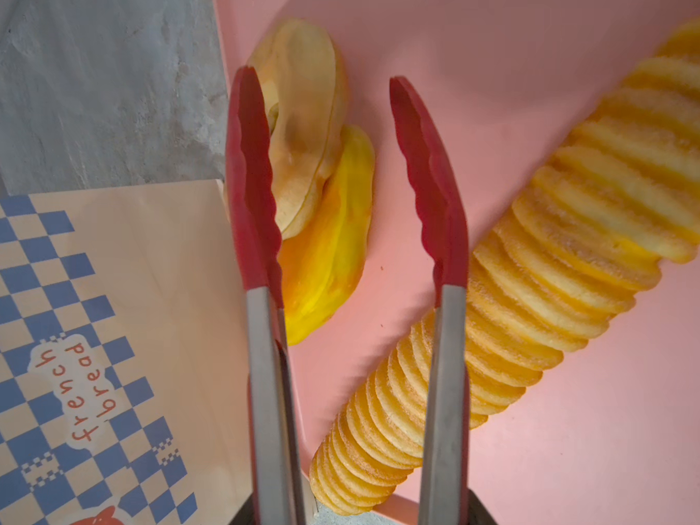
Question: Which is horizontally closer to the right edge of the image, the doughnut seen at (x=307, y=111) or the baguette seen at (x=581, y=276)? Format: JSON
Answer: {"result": "the baguette"}

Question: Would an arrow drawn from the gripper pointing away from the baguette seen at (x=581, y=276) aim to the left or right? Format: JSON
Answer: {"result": "left"}

